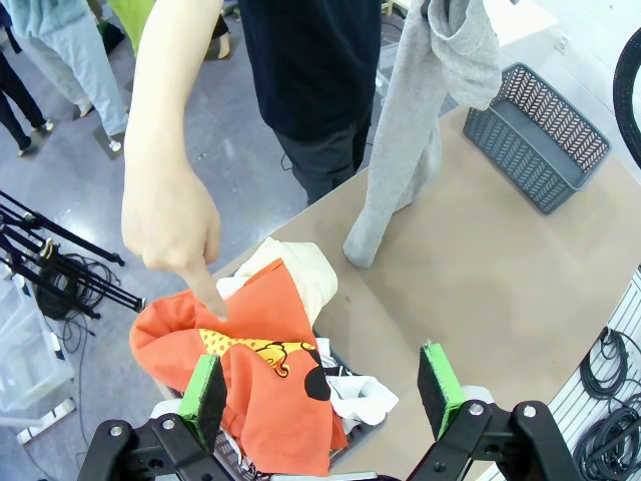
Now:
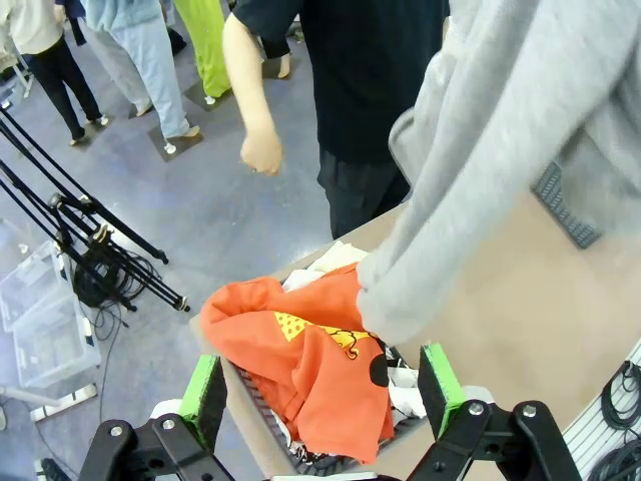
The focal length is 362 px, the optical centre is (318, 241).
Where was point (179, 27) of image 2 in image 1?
[116, 20]
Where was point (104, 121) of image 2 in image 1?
[49, 127]
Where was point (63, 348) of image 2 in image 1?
[37, 365]
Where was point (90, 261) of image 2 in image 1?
[48, 274]
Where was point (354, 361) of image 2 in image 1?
[285, 378]
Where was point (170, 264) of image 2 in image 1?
[126, 265]
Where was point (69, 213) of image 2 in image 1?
[13, 234]
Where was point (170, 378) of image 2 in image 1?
[142, 382]
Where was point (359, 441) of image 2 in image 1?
[307, 455]
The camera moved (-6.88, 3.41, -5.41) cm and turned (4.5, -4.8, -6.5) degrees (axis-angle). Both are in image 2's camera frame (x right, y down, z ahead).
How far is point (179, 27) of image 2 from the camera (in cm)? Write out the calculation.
Same point in image 1: (116, 20)
Lens distortion: too large to triangulate
Depth by eye ≈ 281.8 cm
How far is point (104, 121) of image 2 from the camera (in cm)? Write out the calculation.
Same point in image 1: (49, 127)
Lens distortion: too large to triangulate
Depth by eye ≈ 229.6 cm
